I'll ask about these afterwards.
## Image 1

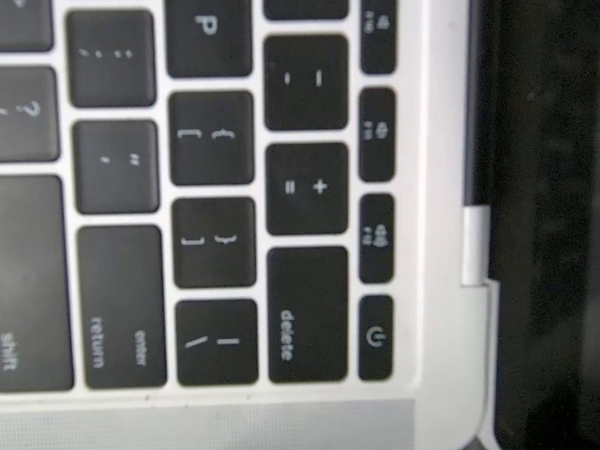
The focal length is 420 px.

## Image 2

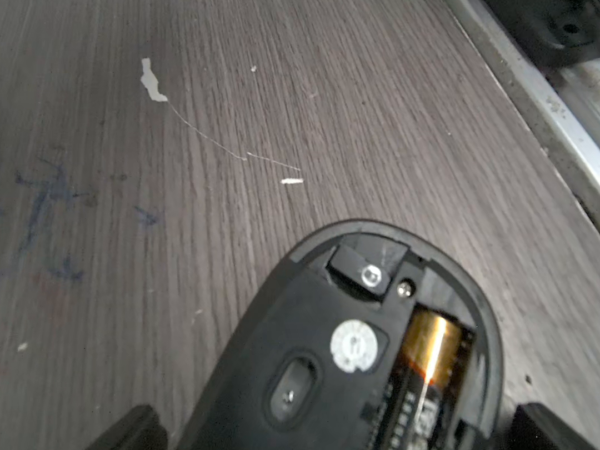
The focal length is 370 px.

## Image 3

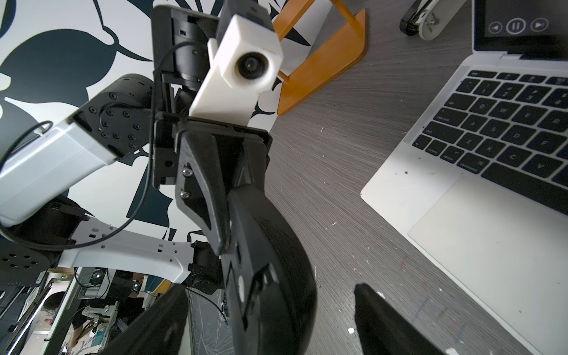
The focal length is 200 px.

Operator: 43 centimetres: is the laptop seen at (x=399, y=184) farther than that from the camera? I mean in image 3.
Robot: no
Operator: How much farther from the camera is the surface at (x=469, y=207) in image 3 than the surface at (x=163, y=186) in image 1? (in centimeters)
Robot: 13.9 centimetres
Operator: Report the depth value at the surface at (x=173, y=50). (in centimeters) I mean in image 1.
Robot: 7.4 centimetres
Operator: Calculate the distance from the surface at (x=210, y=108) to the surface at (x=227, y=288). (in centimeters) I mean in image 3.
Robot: 12.0 centimetres
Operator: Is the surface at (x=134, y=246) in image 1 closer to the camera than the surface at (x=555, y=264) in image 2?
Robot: yes
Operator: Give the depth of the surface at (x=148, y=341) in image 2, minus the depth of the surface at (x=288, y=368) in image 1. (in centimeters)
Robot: 3.5 centimetres
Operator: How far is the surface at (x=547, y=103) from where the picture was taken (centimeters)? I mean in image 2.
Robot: 14.4 centimetres
